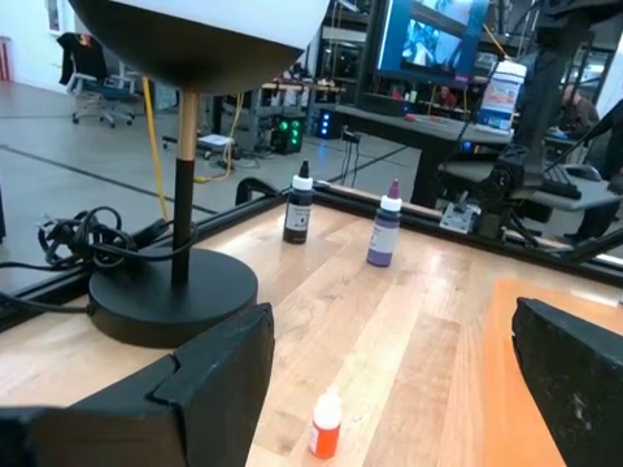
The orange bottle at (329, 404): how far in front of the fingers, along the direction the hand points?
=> 5.3 inches.
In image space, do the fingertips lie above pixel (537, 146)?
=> No.
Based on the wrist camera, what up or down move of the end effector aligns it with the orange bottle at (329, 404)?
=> 5.9 inches down.
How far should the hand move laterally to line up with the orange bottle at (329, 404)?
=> 1.0 inches left.
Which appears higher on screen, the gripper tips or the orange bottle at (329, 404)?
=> The gripper tips.
